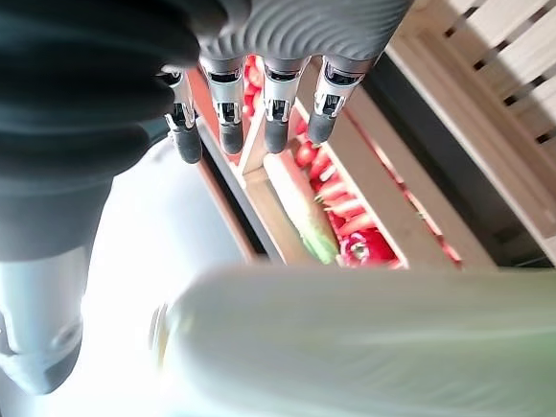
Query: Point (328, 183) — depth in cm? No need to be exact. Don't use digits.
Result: Seventy-two centimetres
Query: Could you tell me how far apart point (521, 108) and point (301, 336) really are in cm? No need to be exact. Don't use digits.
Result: Sixty-two centimetres
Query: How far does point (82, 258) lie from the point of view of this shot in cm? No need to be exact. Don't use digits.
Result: Seven centimetres
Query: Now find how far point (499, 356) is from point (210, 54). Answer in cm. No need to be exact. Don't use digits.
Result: Fifteen centimetres
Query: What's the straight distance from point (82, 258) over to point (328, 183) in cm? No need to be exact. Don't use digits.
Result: Sixty-seven centimetres
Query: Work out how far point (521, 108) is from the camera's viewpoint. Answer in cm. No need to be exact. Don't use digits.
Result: Fifty-four centimetres
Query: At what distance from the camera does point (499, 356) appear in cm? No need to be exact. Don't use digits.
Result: Twelve centimetres
